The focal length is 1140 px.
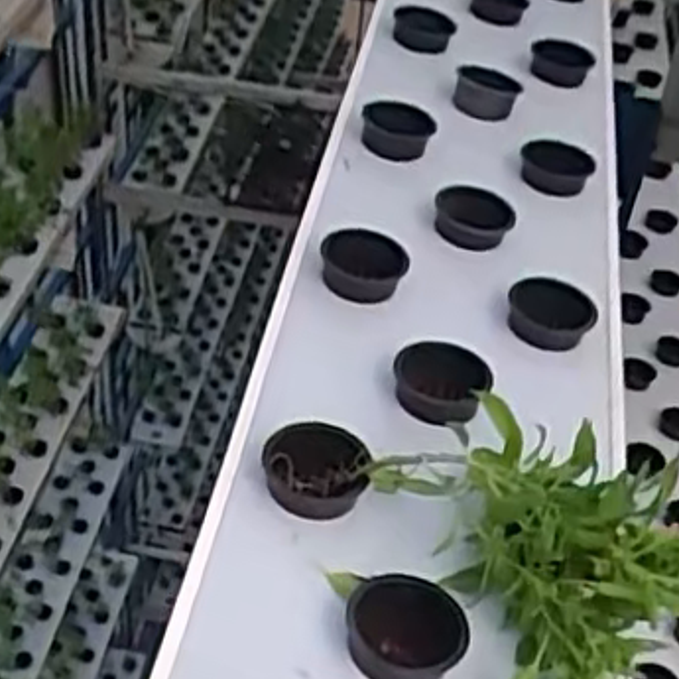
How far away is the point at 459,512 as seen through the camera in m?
0.756

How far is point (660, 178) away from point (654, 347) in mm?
438

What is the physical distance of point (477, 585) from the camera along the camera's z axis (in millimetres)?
751

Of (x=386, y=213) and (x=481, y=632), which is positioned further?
(x=386, y=213)

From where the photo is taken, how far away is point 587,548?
69.5 cm

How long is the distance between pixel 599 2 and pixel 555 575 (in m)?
0.967

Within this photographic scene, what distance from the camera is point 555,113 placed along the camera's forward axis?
129.5cm

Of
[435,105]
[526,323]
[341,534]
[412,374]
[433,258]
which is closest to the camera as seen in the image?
[341,534]

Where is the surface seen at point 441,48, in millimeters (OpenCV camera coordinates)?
(116, -330, 1333)

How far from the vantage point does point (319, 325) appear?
1.031m

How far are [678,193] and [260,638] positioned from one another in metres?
1.992

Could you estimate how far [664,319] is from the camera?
2335 mm

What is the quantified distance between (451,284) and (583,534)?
15.38 inches

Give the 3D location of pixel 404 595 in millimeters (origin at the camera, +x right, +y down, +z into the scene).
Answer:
(41, 162, 710)

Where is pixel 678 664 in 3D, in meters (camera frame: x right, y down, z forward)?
(0.501, 0.480, 1.654)

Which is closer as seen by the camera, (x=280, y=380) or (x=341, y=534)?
(x=341, y=534)

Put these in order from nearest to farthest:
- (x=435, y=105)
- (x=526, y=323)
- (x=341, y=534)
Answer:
(x=341, y=534), (x=526, y=323), (x=435, y=105)

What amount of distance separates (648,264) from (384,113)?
4.659 ft

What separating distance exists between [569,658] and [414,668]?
94 mm

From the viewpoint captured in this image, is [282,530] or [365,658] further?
[282,530]

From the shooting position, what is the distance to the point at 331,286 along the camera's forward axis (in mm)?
982

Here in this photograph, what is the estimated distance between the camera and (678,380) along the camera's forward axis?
2.230 metres

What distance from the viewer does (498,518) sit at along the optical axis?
0.727m
